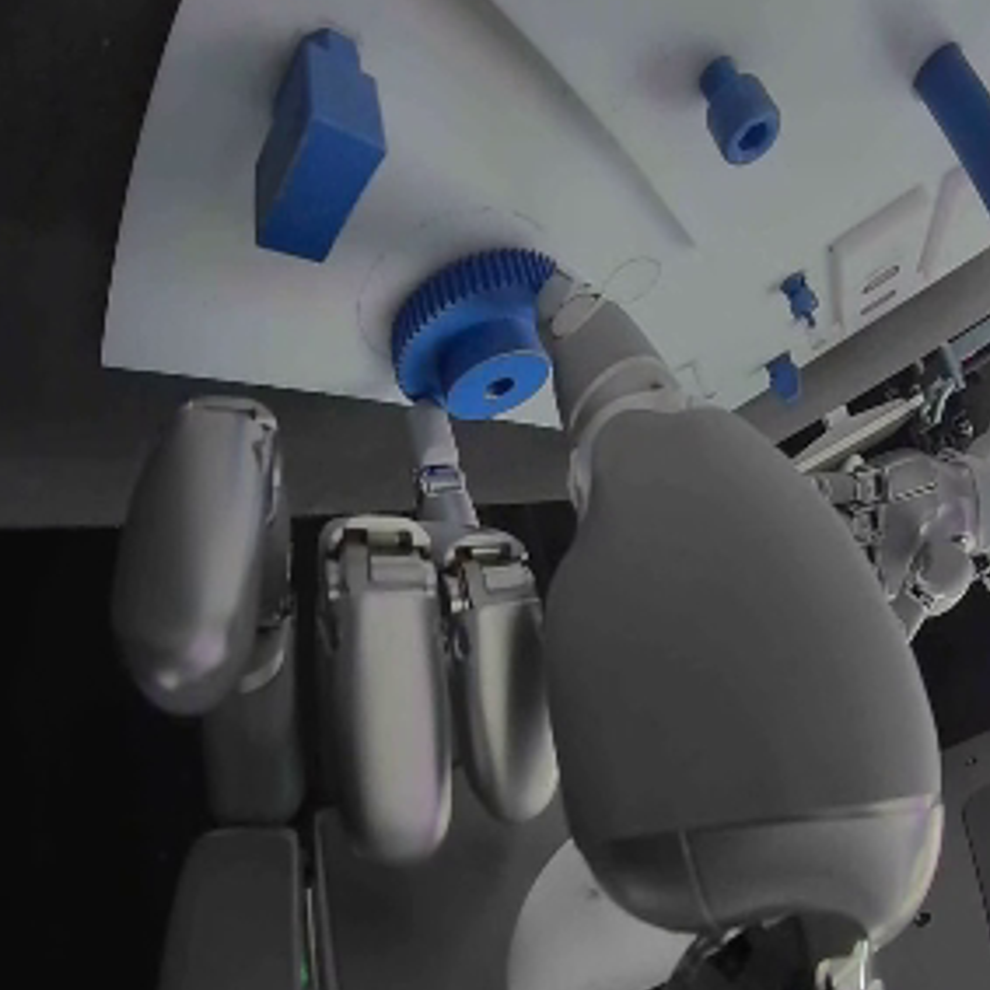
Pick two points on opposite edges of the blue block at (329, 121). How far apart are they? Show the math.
Physical size: about 3.0 cm
Opposite edges: (294, 257), (351, 41)
Size in the image = sqrt((351 - 294)^2 + (257 - 41)^2) = 223 px
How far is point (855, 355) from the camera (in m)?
0.405
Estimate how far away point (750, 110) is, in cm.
7.1
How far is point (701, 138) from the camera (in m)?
0.092
